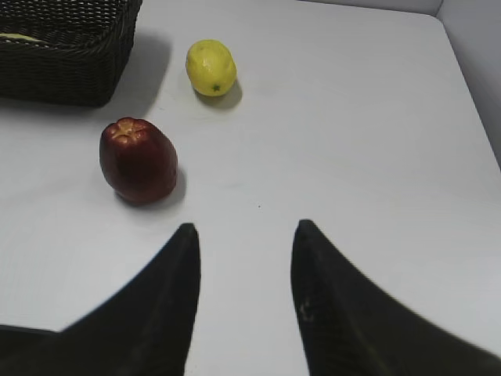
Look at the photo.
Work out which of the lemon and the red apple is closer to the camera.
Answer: The red apple
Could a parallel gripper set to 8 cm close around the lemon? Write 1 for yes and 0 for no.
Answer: 1
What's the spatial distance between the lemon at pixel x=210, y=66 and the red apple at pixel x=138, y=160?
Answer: 14.9 cm
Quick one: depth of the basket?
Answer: 36.9 cm
